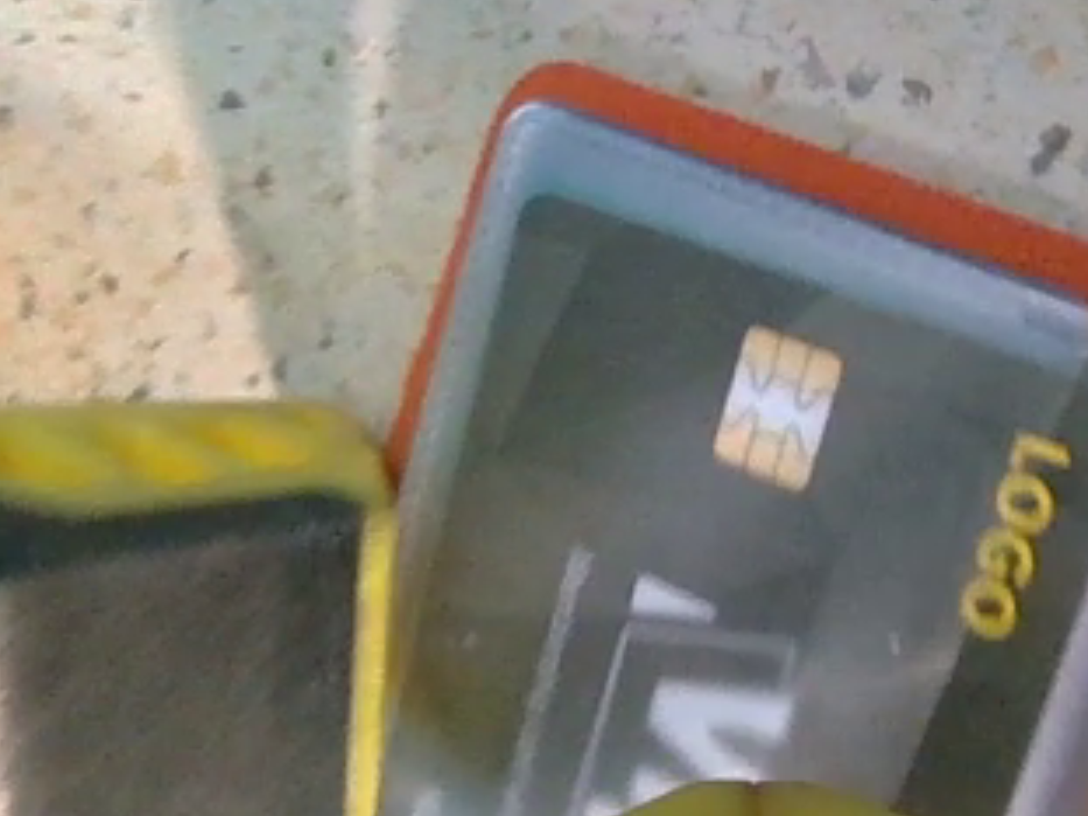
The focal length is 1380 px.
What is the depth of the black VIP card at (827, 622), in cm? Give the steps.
Real size ≈ 5.8 cm
Edges: (447, 502), (1044, 691)
Size in the image = √((1044 − 447)² + (691 − 502)²) = 626 px
Depth = focal length × real size / size in the image = 1380 × 5.8 / 626 = 12.8 cm
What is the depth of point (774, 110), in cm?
12.0
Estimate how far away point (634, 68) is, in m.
0.125
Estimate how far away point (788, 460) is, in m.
0.118
